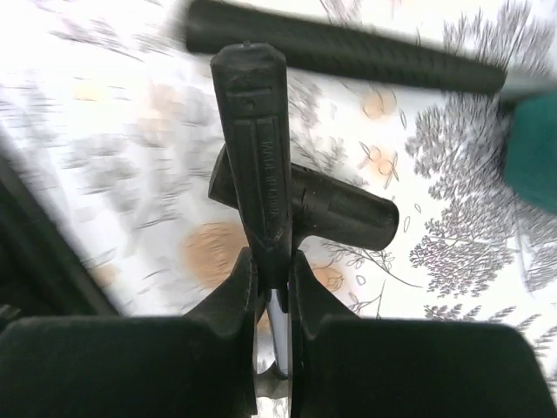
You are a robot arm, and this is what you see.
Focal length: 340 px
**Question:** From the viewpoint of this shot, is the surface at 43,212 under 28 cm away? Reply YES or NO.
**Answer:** YES

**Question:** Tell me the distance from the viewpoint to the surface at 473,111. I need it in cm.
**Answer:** 15.4

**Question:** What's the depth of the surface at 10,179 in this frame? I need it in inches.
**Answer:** 6.1

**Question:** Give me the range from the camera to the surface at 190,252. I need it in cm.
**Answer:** 17.6

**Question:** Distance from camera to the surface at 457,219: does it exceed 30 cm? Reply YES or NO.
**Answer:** NO

